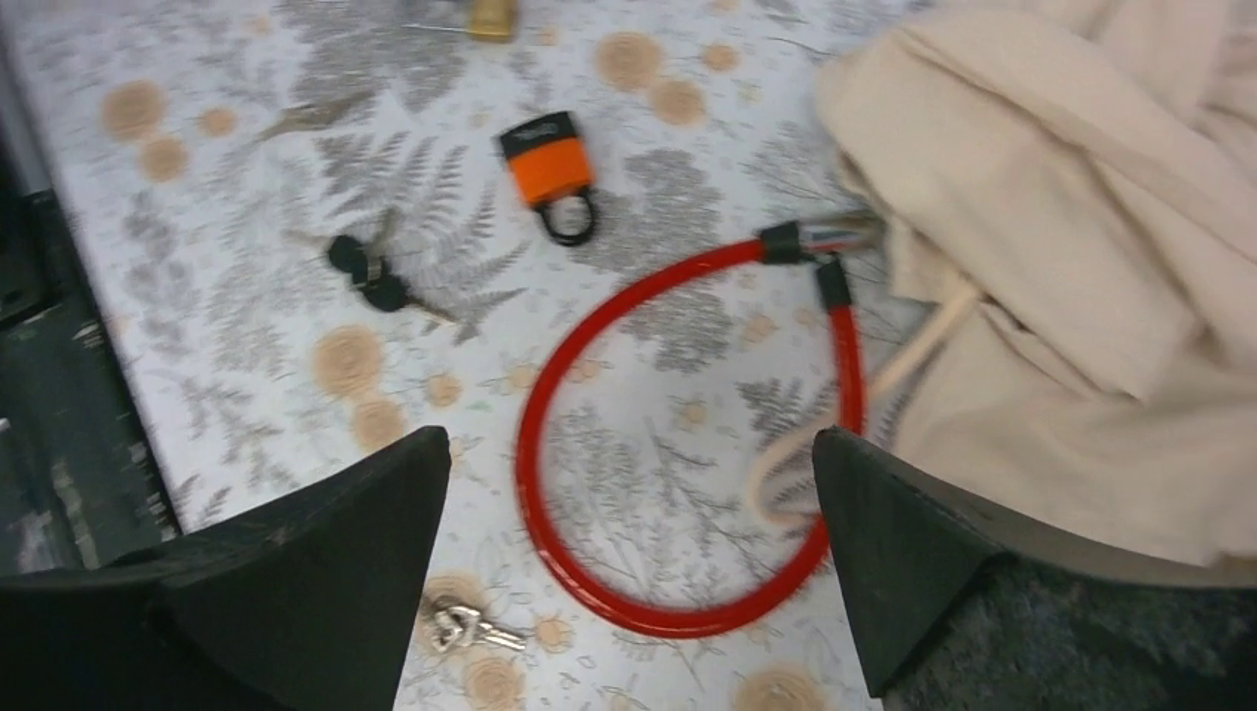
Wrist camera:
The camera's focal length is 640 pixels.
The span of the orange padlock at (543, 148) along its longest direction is 3in.
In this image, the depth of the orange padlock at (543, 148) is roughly 14in.
